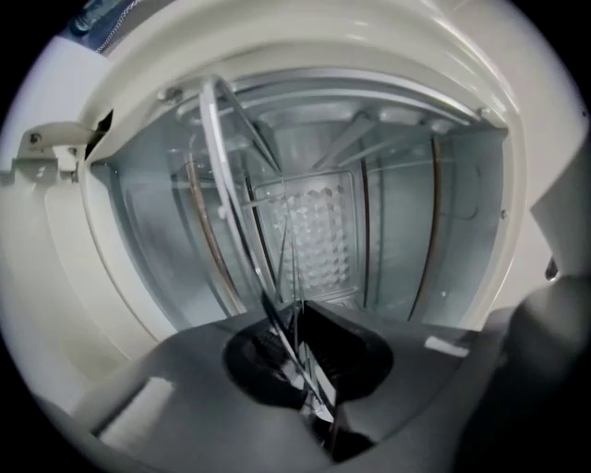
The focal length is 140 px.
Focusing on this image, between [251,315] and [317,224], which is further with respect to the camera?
[317,224]

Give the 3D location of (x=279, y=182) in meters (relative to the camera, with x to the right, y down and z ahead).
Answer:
(-0.033, -0.093, 0.239)

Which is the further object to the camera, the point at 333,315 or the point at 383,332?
the point at 333,315

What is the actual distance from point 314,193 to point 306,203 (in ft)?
0.08

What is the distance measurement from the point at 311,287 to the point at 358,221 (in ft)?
0.62

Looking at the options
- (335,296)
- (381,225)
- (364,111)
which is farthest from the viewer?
(335,296)

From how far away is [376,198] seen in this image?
205 millimetres

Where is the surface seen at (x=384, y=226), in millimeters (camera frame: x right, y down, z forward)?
(145, -13, 211)

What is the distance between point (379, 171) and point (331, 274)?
0.771 ft

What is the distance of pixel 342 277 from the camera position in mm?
317

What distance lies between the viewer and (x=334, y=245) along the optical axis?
289mm

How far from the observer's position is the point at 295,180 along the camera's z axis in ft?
0.80

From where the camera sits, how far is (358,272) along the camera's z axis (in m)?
0.30

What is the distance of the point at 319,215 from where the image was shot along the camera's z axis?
268 millimetres

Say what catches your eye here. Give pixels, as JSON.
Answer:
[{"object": "rack", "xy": [222, 185]}]

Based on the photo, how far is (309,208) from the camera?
10.35 inches

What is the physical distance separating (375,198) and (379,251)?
3.82 inches

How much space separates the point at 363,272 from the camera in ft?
0.91
